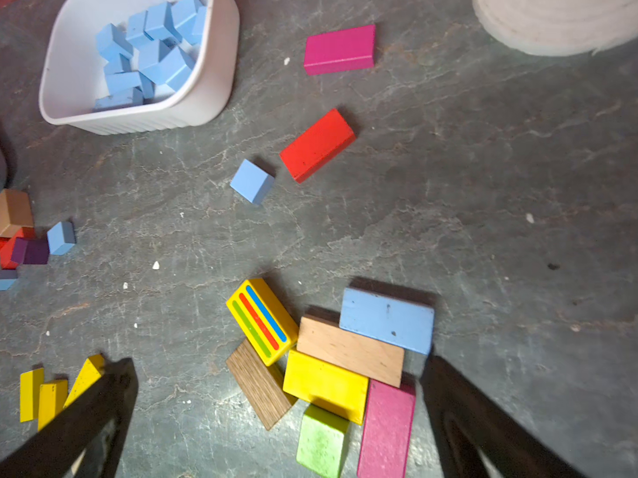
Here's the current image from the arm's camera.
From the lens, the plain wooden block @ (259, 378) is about 23.5 cm away.
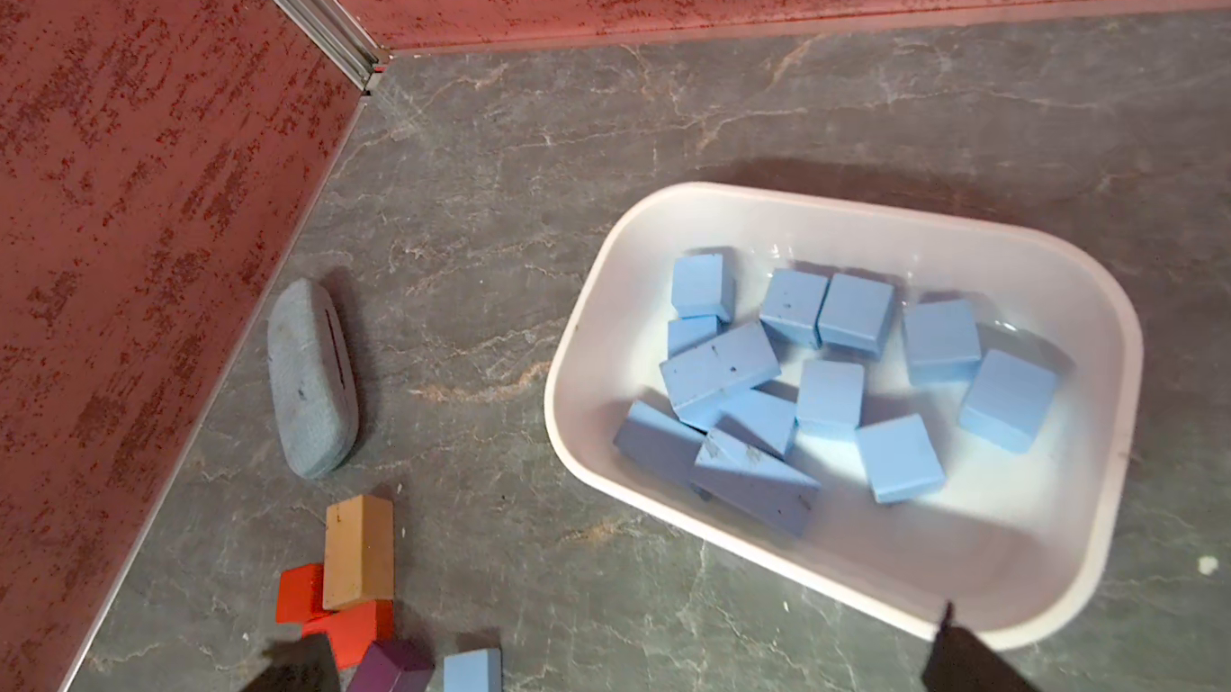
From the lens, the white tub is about 27.2 cm away.
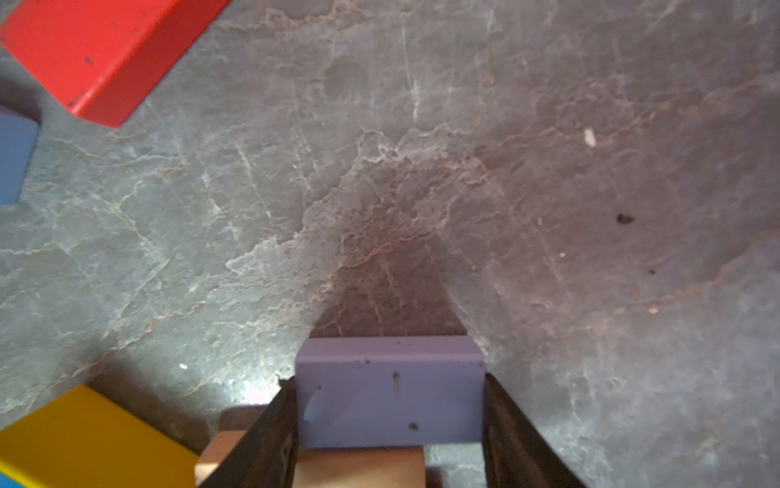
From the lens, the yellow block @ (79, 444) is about 8.3 cm away.
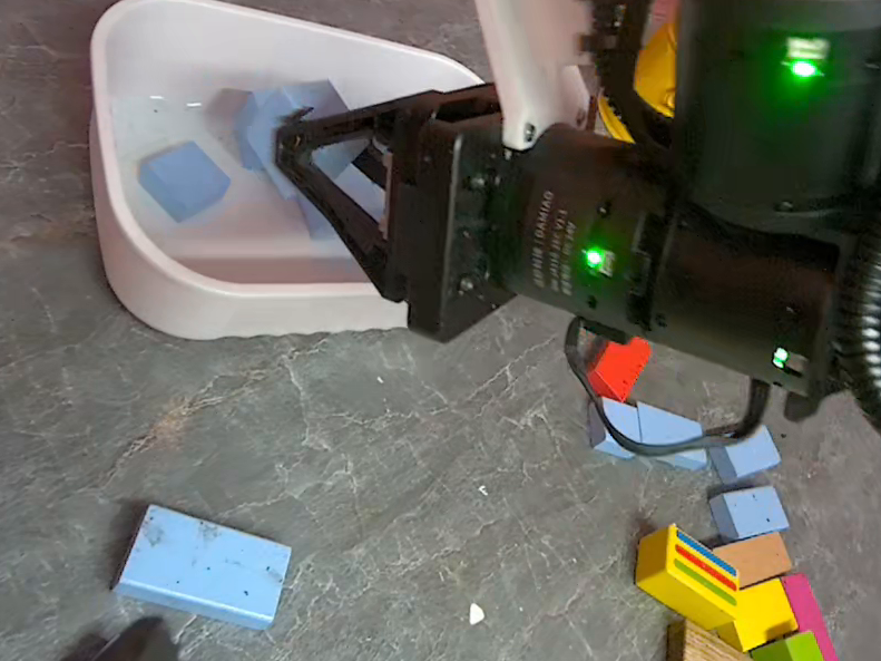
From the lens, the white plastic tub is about 40.3 cm away.
